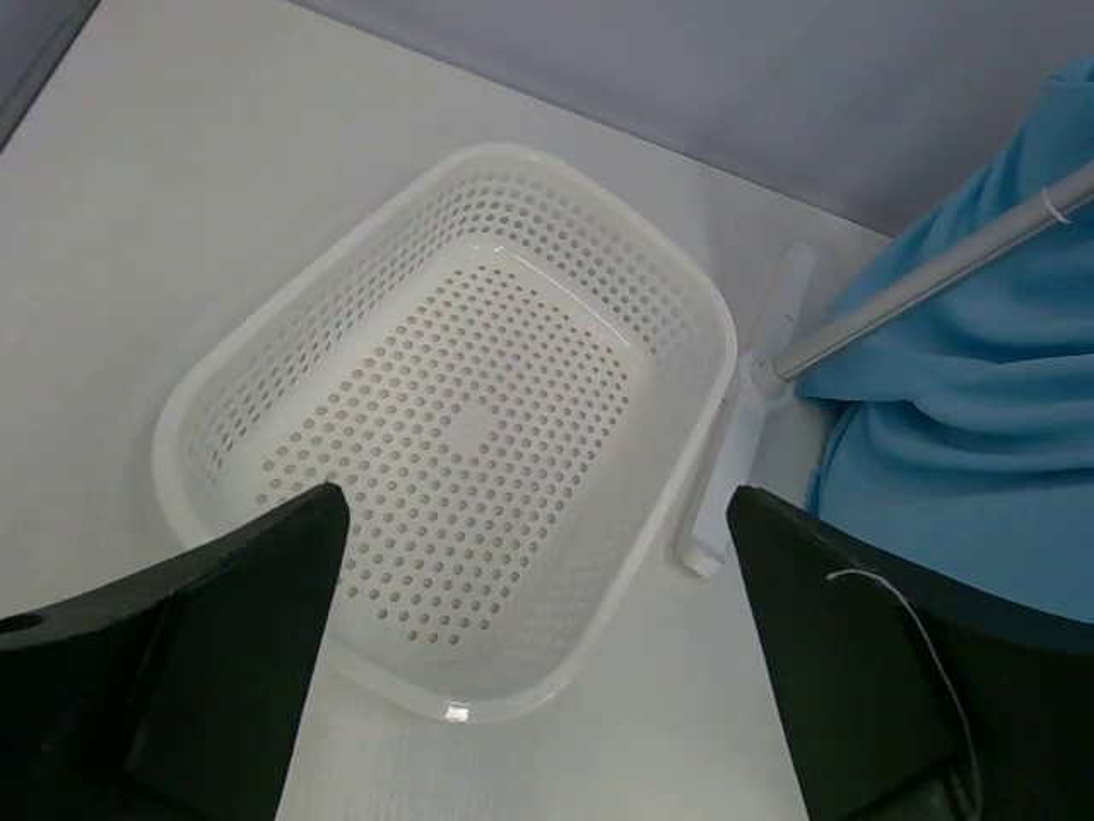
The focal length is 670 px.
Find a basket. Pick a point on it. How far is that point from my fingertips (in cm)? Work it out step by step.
Where the fingertips would meet: pixel (540, 503), depth ≈ 14.9 cm
Basket: pixel (511, 158), depth ≈ 46.6 cm
Ahead = object depth - fingertip depth = 46.6 - 14.9 = 31.7 cm
Right of the fingertips ≈ -2.4 cm
Down from the fingertips ≈ -20.0 cm
Distance = √(ahead² + right² + down²) = √(31.7² + (-2.4)² + (-20.0)²) = 37.6 cm
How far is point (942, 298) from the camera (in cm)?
43.8
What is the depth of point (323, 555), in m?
0.133
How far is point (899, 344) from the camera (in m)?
0.470
